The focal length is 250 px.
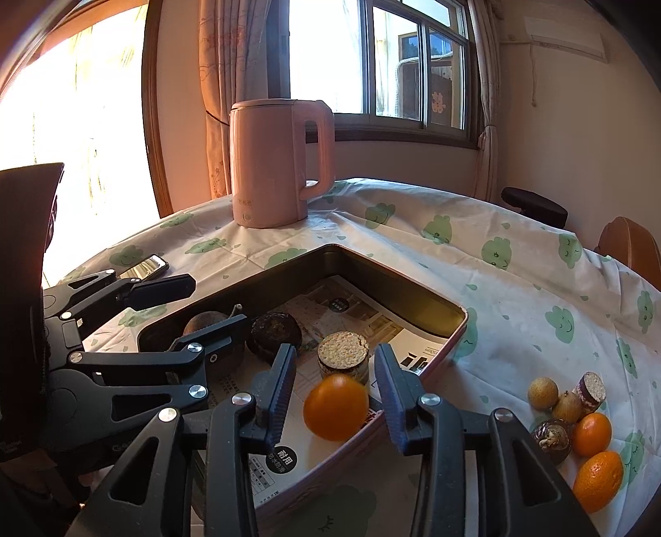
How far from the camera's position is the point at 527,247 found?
0.881 feet

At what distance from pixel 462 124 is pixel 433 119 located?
14.91 inches

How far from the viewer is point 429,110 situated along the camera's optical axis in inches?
54.77

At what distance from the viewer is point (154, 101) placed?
0.60m

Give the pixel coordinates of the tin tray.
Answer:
(450, 331)

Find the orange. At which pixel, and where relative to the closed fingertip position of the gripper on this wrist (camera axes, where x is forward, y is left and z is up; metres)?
[336, 407], offset (-0.008, 0.000, -0.027)

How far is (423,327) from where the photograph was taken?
0.20 meters

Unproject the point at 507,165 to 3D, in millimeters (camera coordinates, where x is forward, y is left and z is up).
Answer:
(1759, -1617, 1105)

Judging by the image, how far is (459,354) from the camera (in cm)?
18.3

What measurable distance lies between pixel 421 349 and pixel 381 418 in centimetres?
9.3

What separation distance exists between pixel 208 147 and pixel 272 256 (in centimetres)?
81.3

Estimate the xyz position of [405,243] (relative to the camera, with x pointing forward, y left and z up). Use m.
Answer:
(0.329, -0.098, 0.056)

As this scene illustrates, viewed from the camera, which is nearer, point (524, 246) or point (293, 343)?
point (293, 343)

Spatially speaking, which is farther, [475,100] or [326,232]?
[475,100]

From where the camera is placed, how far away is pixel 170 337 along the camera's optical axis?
16.4 cm

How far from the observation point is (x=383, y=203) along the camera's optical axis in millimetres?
388

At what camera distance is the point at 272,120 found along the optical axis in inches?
12.28

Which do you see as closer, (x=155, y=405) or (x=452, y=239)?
(x=155, y=405)

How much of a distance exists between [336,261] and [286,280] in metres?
0.06
